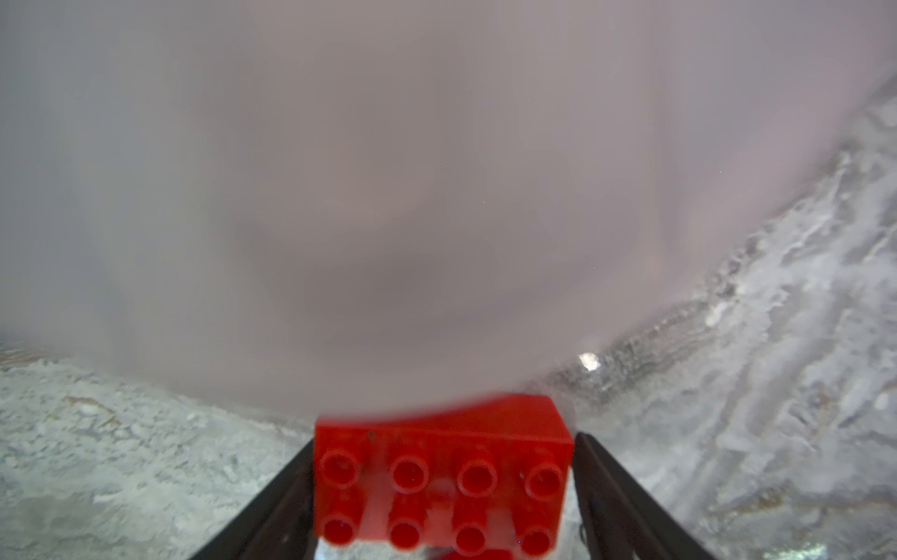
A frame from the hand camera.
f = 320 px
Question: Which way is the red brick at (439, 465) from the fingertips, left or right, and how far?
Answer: Left by 0.003 m

